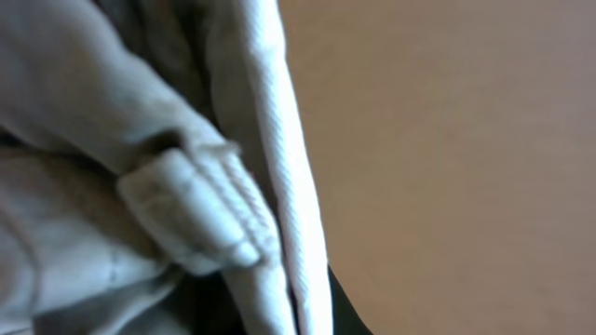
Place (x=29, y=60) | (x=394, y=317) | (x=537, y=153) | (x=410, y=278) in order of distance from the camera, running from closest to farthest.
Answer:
(x=29, y=60) → (x=537, y=153) → (x=410, y=278) → (x=394, y=317)

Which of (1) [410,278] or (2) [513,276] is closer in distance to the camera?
(2) [513,276]

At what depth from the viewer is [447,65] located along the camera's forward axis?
15.4cm

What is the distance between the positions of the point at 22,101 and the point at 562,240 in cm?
24.8

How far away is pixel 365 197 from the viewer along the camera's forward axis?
8.47 inches

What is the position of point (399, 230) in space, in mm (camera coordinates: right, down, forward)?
(72, 45, 218)

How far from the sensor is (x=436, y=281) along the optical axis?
22.9 centimetres

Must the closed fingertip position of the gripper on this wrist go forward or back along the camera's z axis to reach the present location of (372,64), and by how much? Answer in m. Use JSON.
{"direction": "forward", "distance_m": 0.071}

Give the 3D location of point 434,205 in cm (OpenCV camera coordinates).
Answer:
(8.7, 2.4, 19.5)

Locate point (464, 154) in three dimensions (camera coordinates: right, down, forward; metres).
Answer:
(0.095, -0.008, 0.172)

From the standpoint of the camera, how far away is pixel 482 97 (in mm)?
155

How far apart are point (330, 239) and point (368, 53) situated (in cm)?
15.2

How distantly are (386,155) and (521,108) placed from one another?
0.240 feet

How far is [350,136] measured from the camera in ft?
0.637

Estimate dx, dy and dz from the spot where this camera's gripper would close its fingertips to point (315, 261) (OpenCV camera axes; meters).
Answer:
(0.005, -0.010, -0.019)

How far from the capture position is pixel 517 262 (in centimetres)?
19.2

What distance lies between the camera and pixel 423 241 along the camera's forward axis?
0.701 feet

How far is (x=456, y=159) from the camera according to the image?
0.175 m

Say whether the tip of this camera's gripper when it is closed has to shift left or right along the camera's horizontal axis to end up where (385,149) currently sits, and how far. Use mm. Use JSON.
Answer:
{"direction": "right", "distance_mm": 55}

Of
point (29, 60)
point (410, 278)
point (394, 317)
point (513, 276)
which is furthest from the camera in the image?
point (394, 317)

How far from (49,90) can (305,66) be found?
135mm

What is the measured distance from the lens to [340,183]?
21.8 centimetres

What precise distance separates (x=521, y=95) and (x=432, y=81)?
41 mm

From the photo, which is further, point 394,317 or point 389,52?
point 394,317

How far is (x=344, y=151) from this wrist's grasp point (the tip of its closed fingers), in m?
0.120

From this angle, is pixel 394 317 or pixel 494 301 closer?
pixel 494 301
